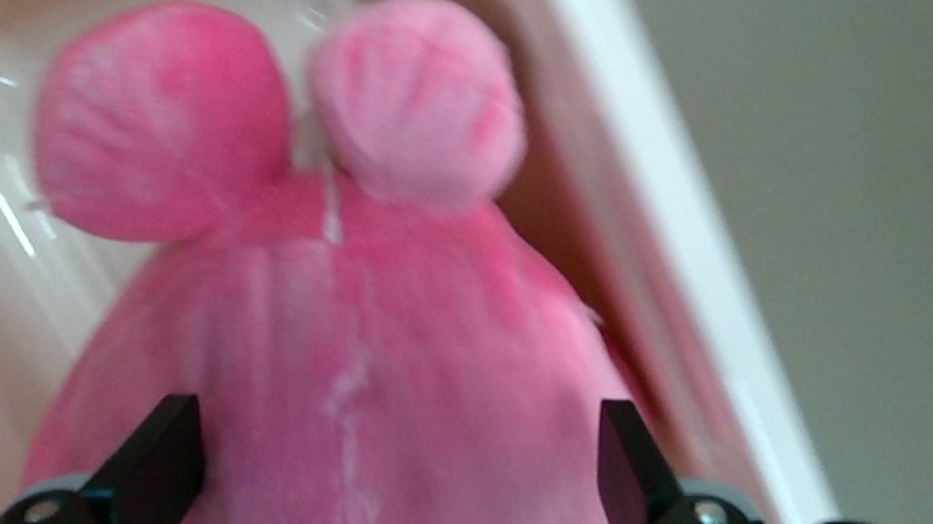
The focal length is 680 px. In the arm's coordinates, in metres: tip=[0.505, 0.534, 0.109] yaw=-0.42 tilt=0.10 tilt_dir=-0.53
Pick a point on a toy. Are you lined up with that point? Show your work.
Toy: pixel (399, 372)
Where the gripper would land: (407, 416)
Gap right in the image ≈ -0.002 m
Gap up in the image ≈ 0.014 m
Image right, in the arm's axes = (cos(yaw), sin(yaw)) = (cos(-0.42), sin(-0.42)) = (0.913, -0.408)
Image up, in the arm's axes = (-sin(yaw), cos(yaw)) = (0.408, 0.913)
Move = gap right × image right + gap up × image up = -0.002 × (0.913, -0.408) + 0.014 × (0.408, 0.913) = (0.004, 0.014) m
Target = tip + move = (0.505, 0.534) + (0.004, 0.014) = (0.509, 0.548) m
Length of the move = √(0.004² + 0.014²) = 0.015 m
Lined up (within 0.02 m)? 0.015 < 0.02, so yes
